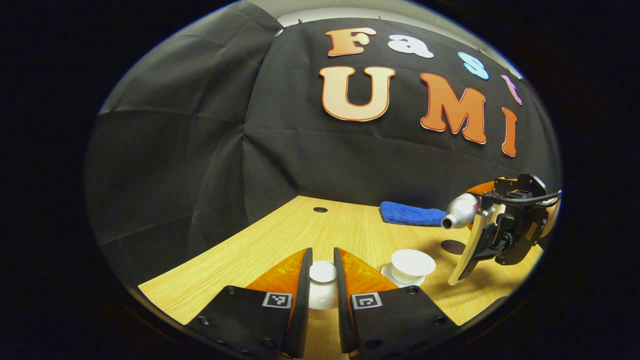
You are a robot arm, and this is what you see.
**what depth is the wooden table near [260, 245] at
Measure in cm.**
30.3 centimetres

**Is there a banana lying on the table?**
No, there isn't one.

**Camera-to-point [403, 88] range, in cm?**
48.8 centimetres

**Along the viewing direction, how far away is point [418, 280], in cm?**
17.8 centimetres

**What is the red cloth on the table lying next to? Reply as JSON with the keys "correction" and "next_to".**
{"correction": "The cloth is blue, not red.", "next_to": "a silvery bottle-like object held by another gripper"}

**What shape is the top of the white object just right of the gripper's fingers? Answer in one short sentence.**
Its top is round.

